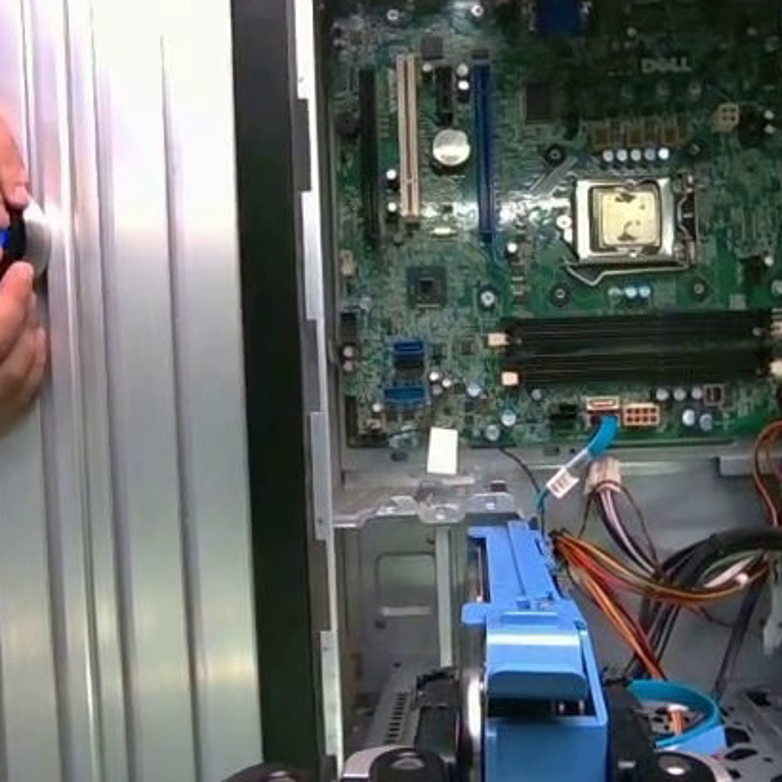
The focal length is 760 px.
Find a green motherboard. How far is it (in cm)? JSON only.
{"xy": [561, 206], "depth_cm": 41.0}
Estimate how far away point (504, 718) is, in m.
0.129
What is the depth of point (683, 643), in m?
0.423
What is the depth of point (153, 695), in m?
0.436
